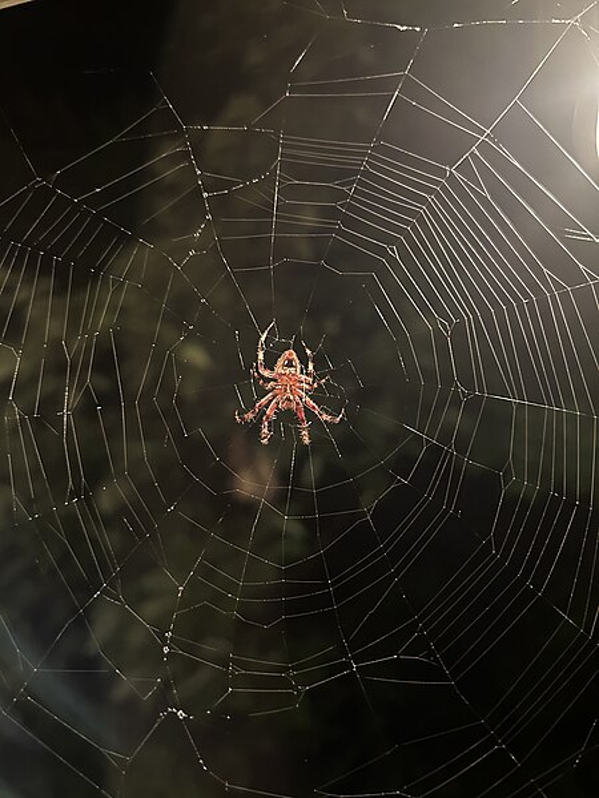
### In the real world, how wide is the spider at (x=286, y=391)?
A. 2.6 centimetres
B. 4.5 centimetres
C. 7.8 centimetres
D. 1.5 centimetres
A. 2.6 centimetres

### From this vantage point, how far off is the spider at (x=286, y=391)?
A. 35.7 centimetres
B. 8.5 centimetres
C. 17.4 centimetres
A. 35.7 centimetres

